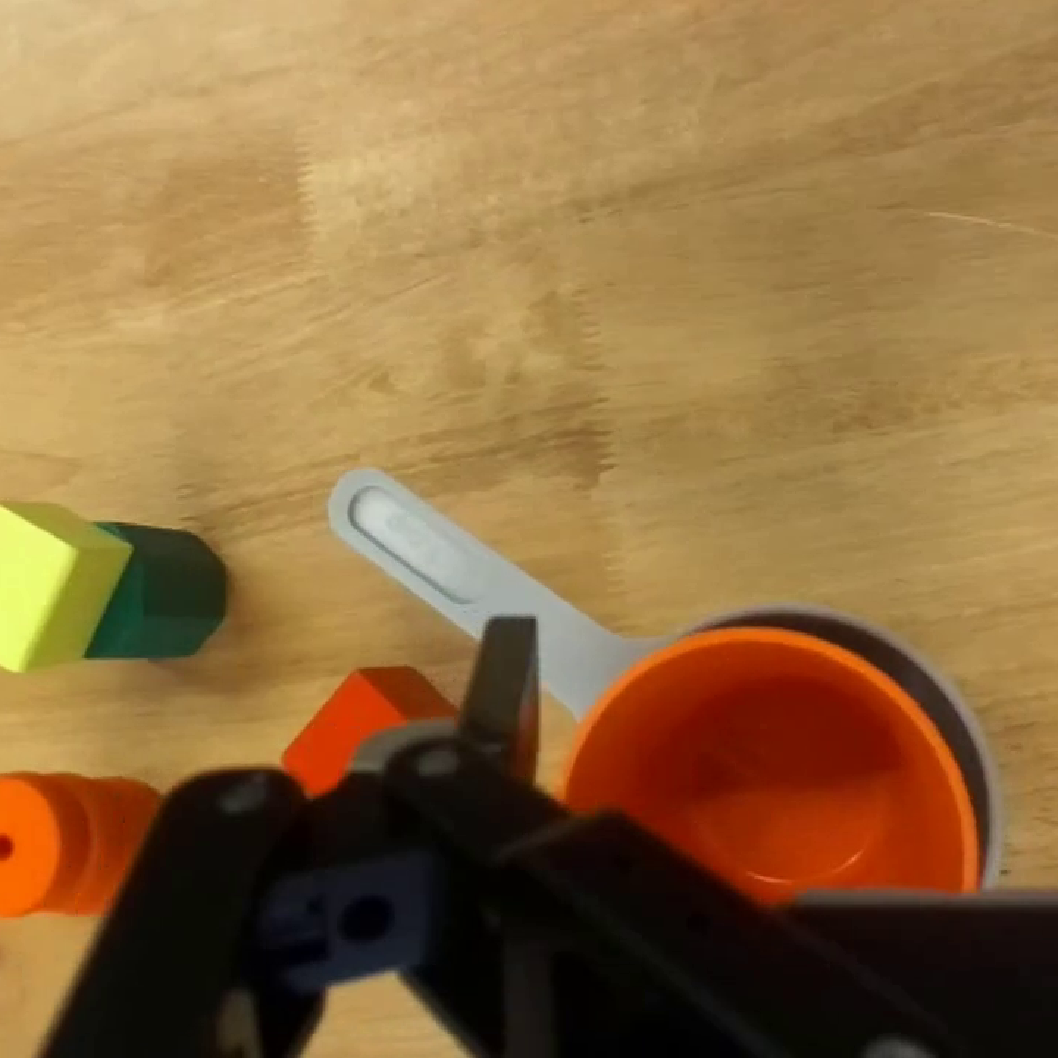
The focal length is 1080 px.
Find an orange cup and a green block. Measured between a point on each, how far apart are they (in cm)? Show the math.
Orange cup: at (758, 747), depth: about 27.8 cm
Green block: at (165, 614), depth: about 29.6 cm
Difference in the image plane: about 16.4 cm
Depth difference = 29.6 - 27.8 = 1.8 cm
Distance = sqrt(difference in the image plane^2 + depth difference^2) = sqrt(16.4^2 + 1.8^2) = 16.5 cm
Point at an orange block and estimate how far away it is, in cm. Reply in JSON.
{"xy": [379, 700], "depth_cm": 27.2}
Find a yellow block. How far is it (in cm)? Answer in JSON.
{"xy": [40, 570], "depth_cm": 25.9}
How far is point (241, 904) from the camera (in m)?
0.092
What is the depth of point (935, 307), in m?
0.286
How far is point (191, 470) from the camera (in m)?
0.329
